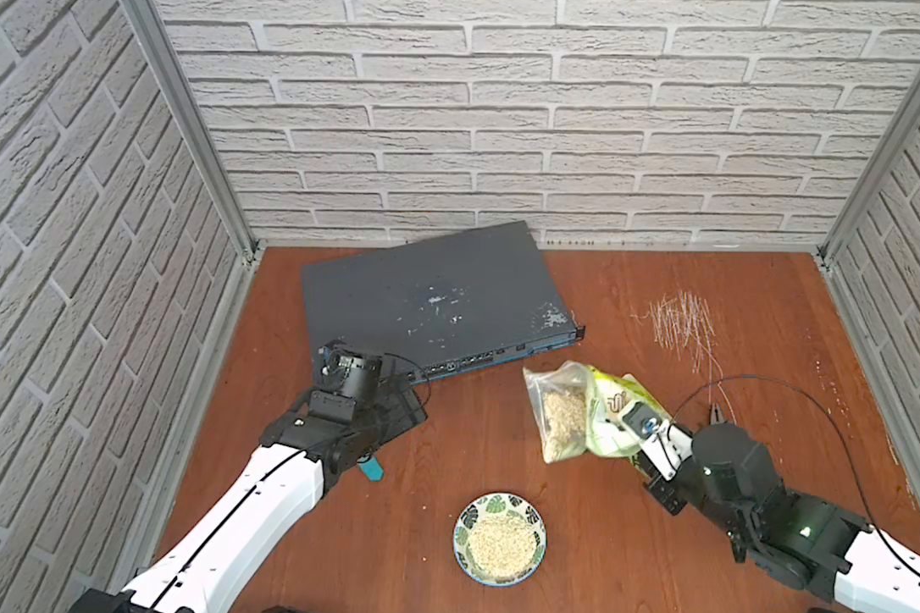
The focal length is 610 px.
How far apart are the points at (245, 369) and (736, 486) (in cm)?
81.3
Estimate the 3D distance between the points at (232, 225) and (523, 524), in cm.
79.8
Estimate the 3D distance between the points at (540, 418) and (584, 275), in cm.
49.4
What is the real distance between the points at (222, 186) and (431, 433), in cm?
60.3
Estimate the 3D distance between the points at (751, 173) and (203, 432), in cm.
105.0
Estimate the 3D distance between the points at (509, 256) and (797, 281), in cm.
55.9
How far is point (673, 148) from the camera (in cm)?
109.7
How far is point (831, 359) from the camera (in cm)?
106.8
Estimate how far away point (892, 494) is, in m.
0.917
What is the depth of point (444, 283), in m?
1.120
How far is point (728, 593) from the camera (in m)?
0.832
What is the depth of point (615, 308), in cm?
113.7
